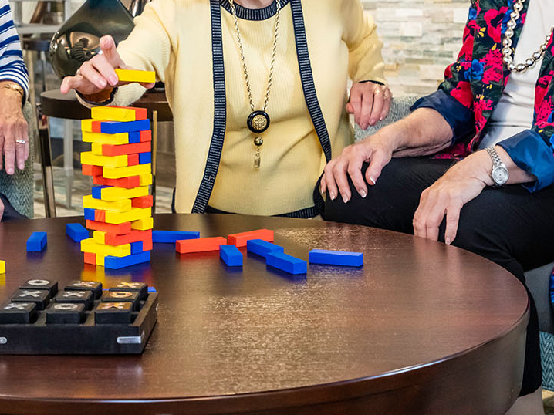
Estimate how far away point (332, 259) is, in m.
1.418
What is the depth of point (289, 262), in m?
1.376
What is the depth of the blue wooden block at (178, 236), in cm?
156.8
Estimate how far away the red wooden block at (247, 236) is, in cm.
153.7
